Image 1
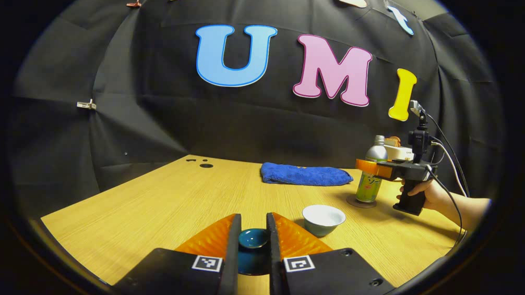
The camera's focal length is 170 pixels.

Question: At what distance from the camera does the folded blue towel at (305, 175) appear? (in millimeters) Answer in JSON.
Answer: {"result_mm": 557}

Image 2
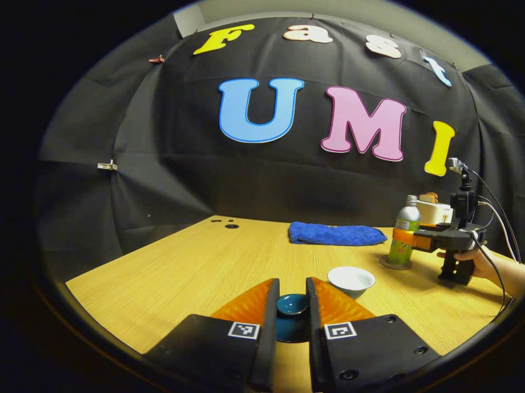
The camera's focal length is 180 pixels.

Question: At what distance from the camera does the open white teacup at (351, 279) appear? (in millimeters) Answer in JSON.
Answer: {"result_mm": 229}

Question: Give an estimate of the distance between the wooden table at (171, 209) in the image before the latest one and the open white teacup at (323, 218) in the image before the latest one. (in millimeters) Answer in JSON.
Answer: {"result_mm": 292}

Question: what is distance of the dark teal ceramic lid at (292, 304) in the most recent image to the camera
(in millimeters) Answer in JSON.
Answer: {"result_mm": 102}

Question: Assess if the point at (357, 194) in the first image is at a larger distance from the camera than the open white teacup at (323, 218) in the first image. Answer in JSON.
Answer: {"result": true}

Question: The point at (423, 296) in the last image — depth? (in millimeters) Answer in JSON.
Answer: {"result_mm": 156}

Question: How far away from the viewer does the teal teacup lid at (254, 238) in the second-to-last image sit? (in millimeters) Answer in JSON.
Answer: {"result_mm": 111}

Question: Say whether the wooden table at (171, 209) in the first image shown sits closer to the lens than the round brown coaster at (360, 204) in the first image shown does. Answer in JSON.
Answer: {"result": true}

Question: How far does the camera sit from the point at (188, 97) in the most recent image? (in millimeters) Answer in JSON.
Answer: {"result_mm": 600}

